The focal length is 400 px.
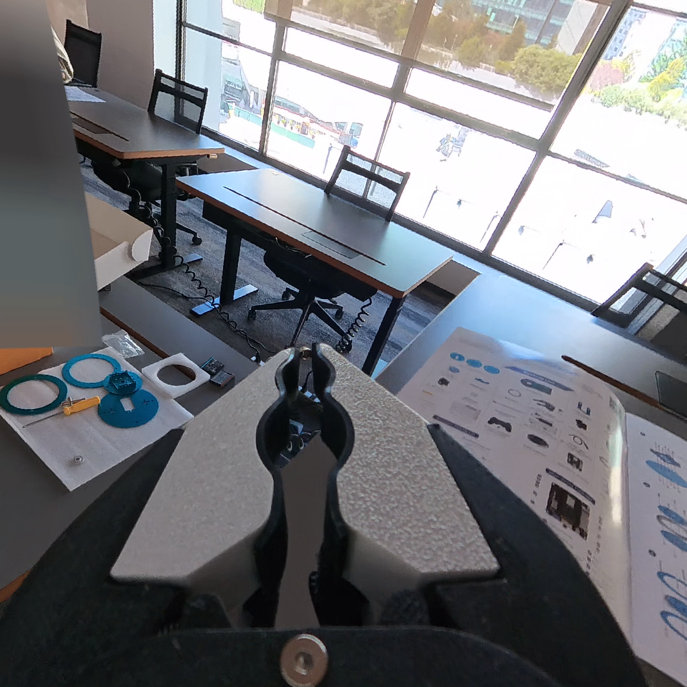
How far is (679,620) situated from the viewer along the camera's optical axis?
261 millimetres

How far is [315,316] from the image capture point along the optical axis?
8.955 ft

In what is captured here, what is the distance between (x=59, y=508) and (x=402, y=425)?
75.9 cm

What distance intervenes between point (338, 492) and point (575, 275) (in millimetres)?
3809

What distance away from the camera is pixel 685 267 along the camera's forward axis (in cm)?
296.3

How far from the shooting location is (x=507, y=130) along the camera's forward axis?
3251mm

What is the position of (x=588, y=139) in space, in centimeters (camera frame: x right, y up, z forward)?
(164.7, 135.8, 306.1)

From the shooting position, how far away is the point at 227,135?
4429 mm

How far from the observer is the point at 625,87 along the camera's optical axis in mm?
2884

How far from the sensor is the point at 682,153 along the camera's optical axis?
2.875 meters

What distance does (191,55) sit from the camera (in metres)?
4.273

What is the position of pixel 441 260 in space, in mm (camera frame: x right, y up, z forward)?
(457, 379, 2030)

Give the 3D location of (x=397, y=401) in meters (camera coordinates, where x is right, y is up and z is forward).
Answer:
(0.013, -0.016, 0.104)

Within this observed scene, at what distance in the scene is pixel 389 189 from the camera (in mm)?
2310
